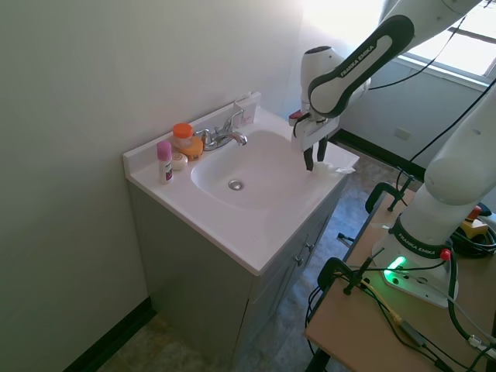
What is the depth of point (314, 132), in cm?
86.9
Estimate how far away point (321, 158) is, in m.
0.985
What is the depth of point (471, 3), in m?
0.521
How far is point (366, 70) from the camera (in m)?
0.619
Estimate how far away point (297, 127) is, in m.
0.824
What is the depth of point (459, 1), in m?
0.518
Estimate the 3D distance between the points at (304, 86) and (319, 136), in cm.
15.9
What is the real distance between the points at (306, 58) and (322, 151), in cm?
30.4
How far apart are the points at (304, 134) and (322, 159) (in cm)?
17.8
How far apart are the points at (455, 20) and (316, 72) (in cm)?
29.5
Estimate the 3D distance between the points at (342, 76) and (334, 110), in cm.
7.6
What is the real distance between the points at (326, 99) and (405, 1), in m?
0.222
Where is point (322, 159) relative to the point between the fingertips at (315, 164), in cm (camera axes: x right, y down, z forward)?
2.4, -1.8, 0.9
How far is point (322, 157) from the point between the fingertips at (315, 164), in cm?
3.4
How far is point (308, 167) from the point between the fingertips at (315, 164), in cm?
4.0
